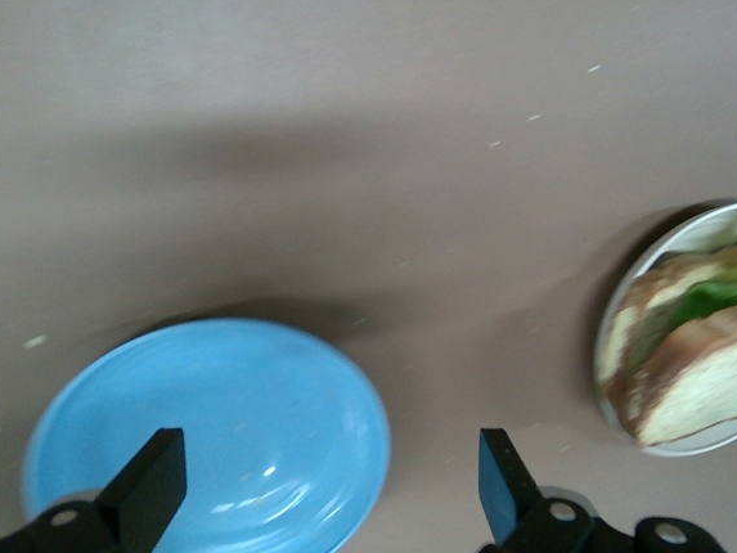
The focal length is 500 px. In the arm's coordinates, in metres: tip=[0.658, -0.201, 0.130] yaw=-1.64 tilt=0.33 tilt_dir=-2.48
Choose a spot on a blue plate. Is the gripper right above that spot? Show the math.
Blue plate: pixel (282, 418)
Where the gripper would land: (293, 281)
Error right in the image ≈ -0.014 m
Error up in the image ≈ -0.087 m
Image right, in the arm's axes = (cos(yaw), sin(yaw)) = (cos(-1.64), sin(-1.64)) = (-0.069, -0.998)
Image up, in the arm's axes = (-sin(yaw), cos(yaw)) = (0.998, -0.069)
Move = error right × image right + error up × image up = -0.014 × (-0.069, -0.998) + (-0.087) × (0.998, -0.069) = (-0.086, 0.020) m
New position = tip + move = (0.658, -0.201) + (-0.086, 0.020) = (0.572, -0.181) m
Length of the move = √((-0.086)² + 0.020²) = 0.088 m
Lined up (within 0.02 m)? 0.088 ≥ 0.02, so no
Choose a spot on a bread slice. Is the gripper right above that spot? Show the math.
Bread slice: pixel (709, 376)
Where the gripper would land: (293, 281)
Error right in the image ≈ 0.219 m
Error up in the image ≈ -0.048 m
Image right, in the arm's axes = (cos(yaw), sin(yaw)) = (cos(-1.64), sin(-1.64)) = (-0.069, -0.998)
Image up, in the arm's axes = (-sin(yaw), cos(yaw)) = (0.998, -0.069)
Move = error right × image right + error up × image up = 0.219 × (-0.069, -0.998) + (-0.048) × (0.998, -0.069) = (-0.063, -0.215) m
New position = tip + move = (0.658, -0.201) + (-0.063, -0.215) = (0.595, -0.416) m
Length of the move = √((-0.063)² + (-0.215)²) = 0.224 m
Lined up (within 0.02 m)? 0.224 ≥ 0.02, so no
